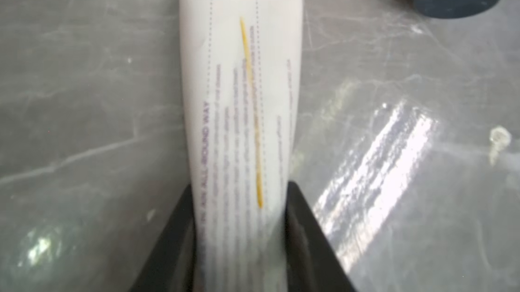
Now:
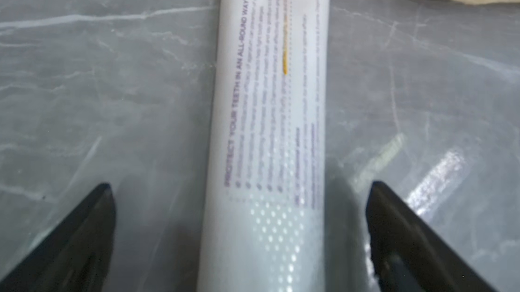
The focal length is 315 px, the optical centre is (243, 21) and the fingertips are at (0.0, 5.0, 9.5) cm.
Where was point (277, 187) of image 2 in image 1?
out of view
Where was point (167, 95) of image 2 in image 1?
[90, 272]
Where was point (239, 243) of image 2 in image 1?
out of view
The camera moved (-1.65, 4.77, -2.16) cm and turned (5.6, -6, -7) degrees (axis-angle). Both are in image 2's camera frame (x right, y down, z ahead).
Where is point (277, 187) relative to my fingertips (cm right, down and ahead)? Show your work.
Match in image 1: out of view, so can't triangulate
Estimated depth ≈ 9.4 cm
Right of the camera ≈ 1.0 cm
Down from the camera ≈ 4.7 cm
From the fingertips = (right, down, depth) - fingertips = (1.0, 4.7, 9.4) - (0.0, 5.0, 9.5) = (1.0, -0.3, -0.1) cm
Would the fingertips close on that exact spot? yes
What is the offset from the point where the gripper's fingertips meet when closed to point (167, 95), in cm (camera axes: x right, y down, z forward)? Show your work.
Match in image 1: (90, 272)
Lens distortion: small
Without the rotation = (90, 272) rotated by (-5.6, 6, 7) degrees = (87, 292)
Parallax in y = 292 - 95 = 197 px
Pixels from centre = 292 - 21 = 271 px
Depth = (focal length · move down - pixels from centre · move ahead) / parallax = (315 · 4.77 - 271 · (-2.16)) / 197 = (1502.55 - (-585.36)) / 197 = 2087.91 / 197 = 10.6 cm
Right of the camera ≈ -2.6 cm
Down from the camera ≈ 2.3 cm
From the fingertips = (right, down, depth) - fingertips = (-2.6, 2.3, 10.6) - (0.0, 5.0, 9.5) = (-2.6, -2.7, 1.1) cm
Would the fingertips close on that exact spot? no
